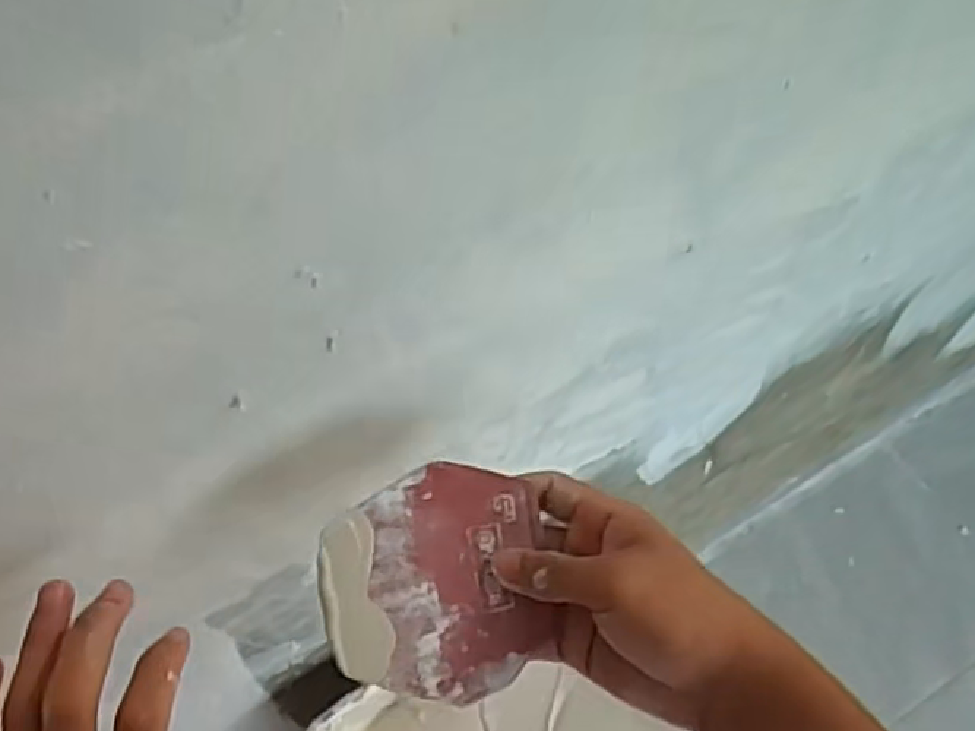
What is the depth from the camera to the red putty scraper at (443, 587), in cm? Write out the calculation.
Opposite edges: (438, 461), (438, 701)
True span across the line of sight ≈ 10.1 cm
Apparent span = 701 − 461 = 240 px
Focal length ≈ 950 px
Depth = focal length × true span ÷ apparent span = 950 × 10.1 ÷ 240 = 40.0 cm
